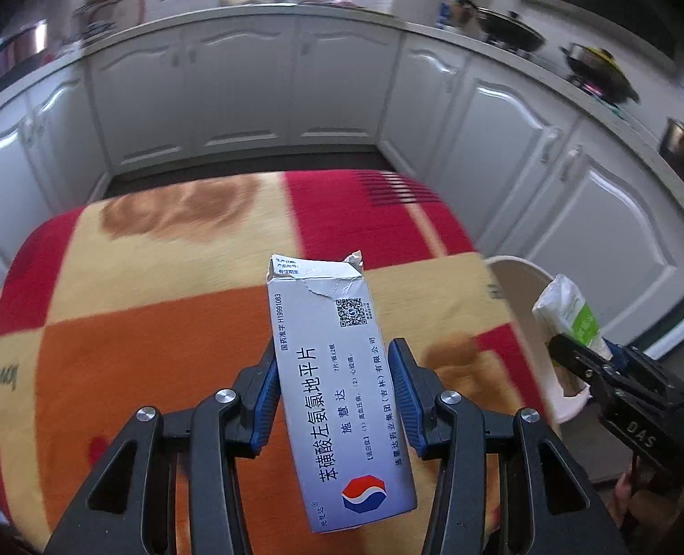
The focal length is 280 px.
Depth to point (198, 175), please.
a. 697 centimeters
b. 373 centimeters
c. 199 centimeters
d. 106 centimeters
d. 106 centimeters
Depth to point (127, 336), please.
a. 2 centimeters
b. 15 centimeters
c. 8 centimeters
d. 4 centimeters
b. 15 centimeters
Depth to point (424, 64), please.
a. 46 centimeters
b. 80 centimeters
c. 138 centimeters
b. 80 centimeters
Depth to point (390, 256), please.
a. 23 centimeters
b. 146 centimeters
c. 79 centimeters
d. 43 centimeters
a. 23 centimeters
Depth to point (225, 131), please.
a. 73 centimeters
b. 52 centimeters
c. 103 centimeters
c. 103 centimeters
